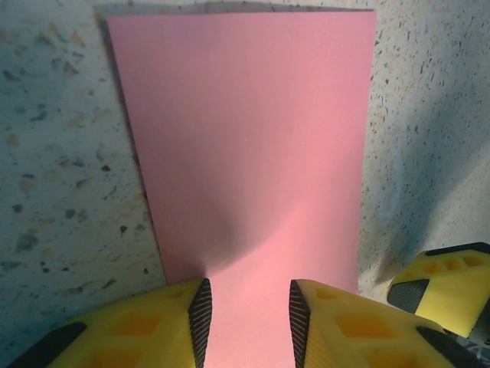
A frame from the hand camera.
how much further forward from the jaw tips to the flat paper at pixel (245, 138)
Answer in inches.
0.6 inches.
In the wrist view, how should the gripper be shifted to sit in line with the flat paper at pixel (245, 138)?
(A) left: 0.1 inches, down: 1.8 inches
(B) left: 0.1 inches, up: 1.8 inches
(B) left: 0.1 inches, up: 1.8 inches
